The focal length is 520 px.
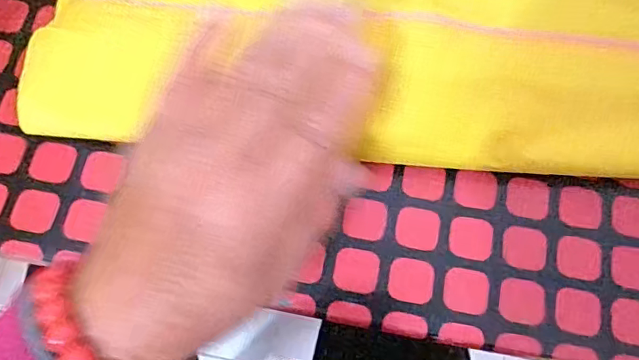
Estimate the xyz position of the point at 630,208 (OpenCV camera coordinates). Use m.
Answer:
(0.154, 0.014, 0.253)

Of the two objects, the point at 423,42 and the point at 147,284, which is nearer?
the point at 147,284

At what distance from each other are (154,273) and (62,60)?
0.130 meters

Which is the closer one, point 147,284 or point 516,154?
point 147,284

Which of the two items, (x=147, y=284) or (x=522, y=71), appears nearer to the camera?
(x=147, y=284)

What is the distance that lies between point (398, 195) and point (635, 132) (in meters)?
0.119

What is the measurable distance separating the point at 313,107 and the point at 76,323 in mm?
116

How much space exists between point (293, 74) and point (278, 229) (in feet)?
0.189

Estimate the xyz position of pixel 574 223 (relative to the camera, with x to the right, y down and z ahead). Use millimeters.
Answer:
(125, 21, 252)

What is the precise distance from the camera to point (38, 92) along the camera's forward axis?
25.4cm

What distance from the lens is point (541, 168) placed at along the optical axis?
0.248 meters

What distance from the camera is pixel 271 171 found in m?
0.183

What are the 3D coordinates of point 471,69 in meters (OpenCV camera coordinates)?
(0.071, -0.052, 0.238)

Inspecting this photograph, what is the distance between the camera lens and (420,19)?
247 millimetres

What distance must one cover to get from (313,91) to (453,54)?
0.084 meters

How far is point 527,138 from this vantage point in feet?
0.802

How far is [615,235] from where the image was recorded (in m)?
0.250

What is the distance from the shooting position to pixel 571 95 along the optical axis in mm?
247

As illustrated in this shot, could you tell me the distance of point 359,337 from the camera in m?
0.514

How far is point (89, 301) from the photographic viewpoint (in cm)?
19.8

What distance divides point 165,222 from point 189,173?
19 millimetres
